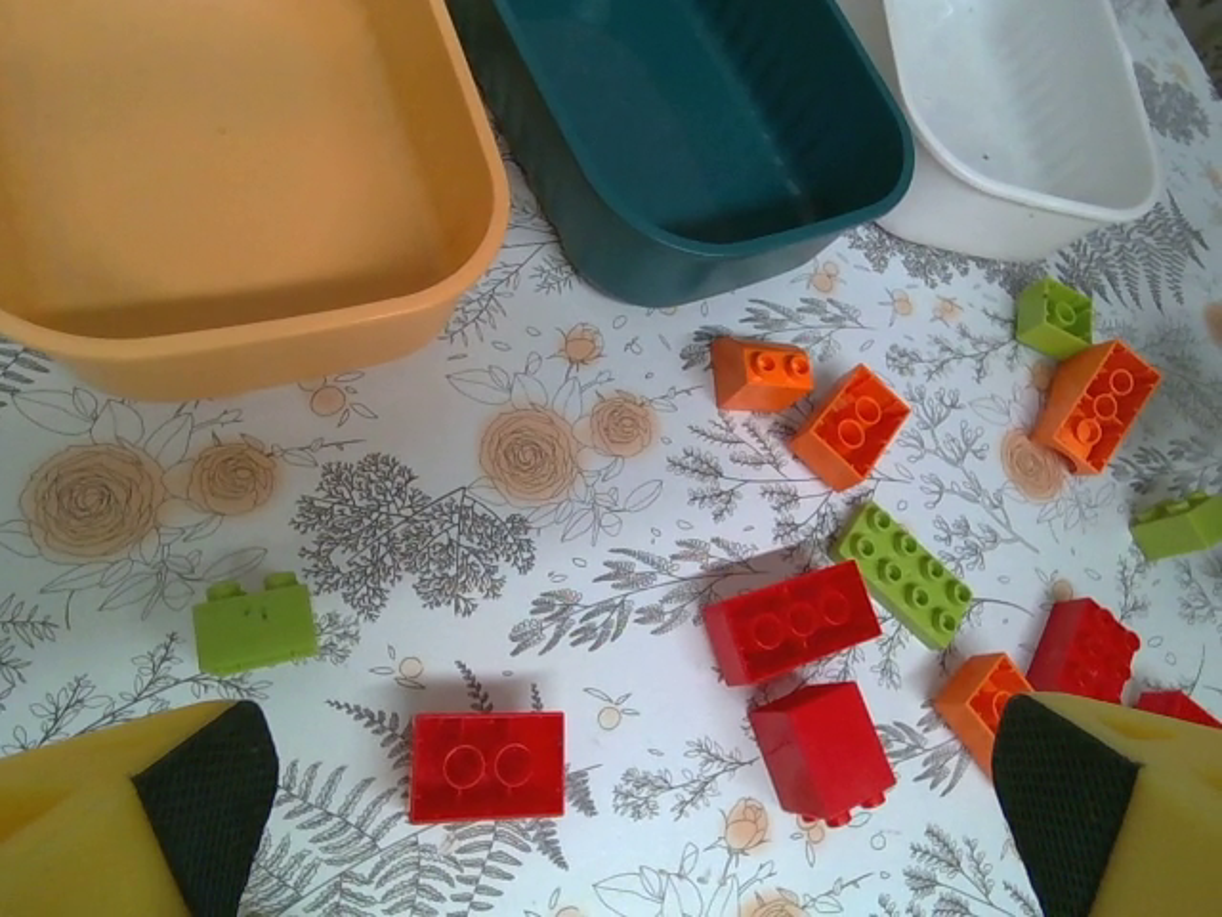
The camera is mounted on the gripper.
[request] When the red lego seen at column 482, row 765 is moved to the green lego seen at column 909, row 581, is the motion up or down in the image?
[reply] up
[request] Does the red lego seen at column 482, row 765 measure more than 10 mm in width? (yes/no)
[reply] yes
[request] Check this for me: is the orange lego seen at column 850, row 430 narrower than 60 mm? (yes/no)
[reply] yes
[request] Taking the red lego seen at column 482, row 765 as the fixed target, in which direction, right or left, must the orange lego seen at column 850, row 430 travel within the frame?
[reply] left
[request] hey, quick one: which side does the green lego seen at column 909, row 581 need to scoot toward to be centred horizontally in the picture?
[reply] left
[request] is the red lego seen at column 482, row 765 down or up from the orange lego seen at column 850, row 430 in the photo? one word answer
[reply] down
